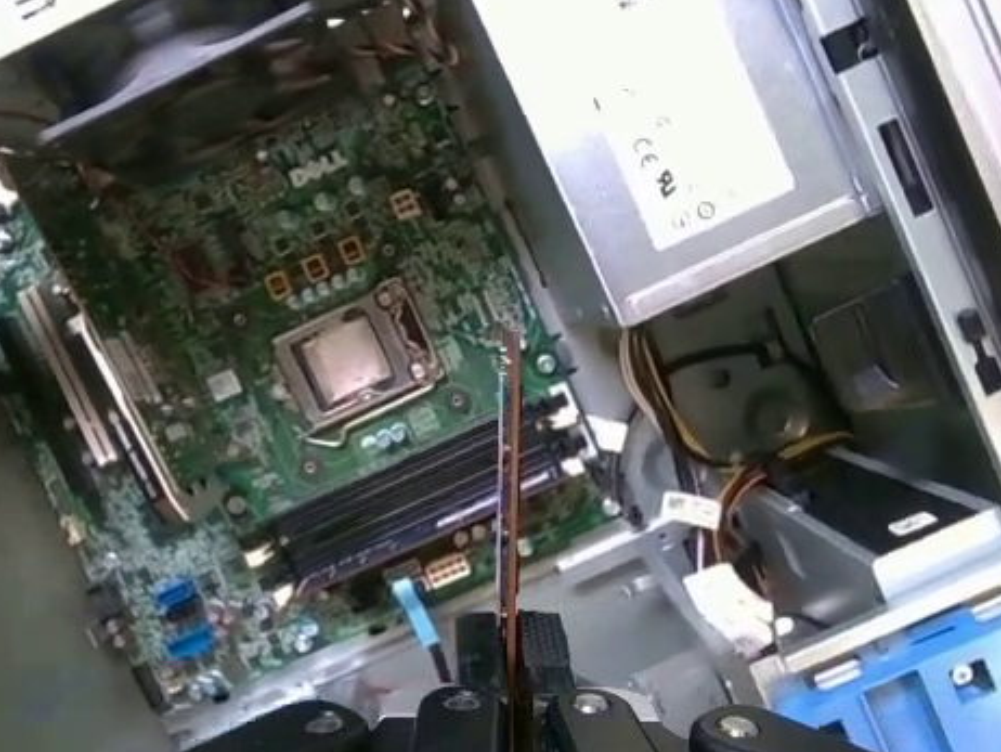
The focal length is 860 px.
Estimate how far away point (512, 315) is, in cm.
38.7
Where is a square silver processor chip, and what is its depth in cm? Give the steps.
Location: (358, 358)
Edges: (293, 392), (423, 327)
Apparent span = √((423 - 293)² + (392 - 327)²) = 145 px
Physical span ≈ 6.6 cm
Depth = focal length · physical span / apparent span = 860 · 6.6 / 145 = 39.1 cm
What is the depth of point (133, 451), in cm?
32.7
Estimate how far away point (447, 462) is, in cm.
38.7
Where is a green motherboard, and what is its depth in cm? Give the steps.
Location: (291, 308)
Edges: (35, 464), (510, 252)
Apparent span = √((510 - 35)² + (464 - 252)²) = 520 px
Physical span ≈ 24.2 cm
Depth = focal length · physical span / apparent span = 860 · 24.2 / 520 = 40.0 cm
